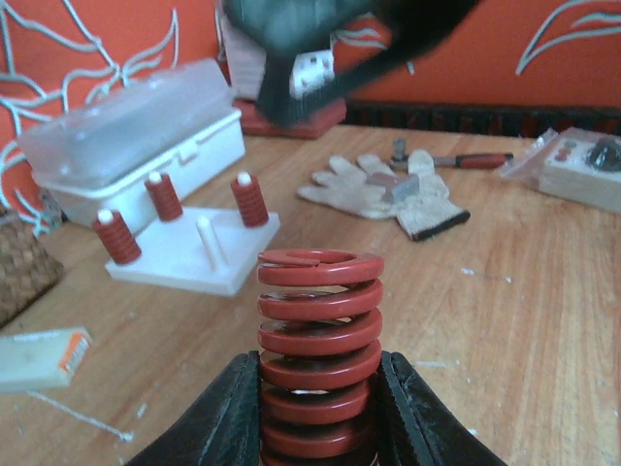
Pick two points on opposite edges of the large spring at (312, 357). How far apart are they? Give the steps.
Physical size ~ 2.7 cm
Endpoints: (260, 357), (379, 357)
Size in pixels = 379 - 260 = 119 px
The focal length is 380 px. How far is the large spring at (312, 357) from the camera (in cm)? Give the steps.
Distance = focal length * physical size / size in pixels = 380 * 2.7 / 119 = 8.6 cm
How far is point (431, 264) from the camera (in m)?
0.353
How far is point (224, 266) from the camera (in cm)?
36.8
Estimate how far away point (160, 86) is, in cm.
48.4
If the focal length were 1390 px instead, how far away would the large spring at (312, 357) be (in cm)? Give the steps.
Distance = focal length * physical size / size in pixels = 1390 * 2.7 / 119 = 31.5 cm
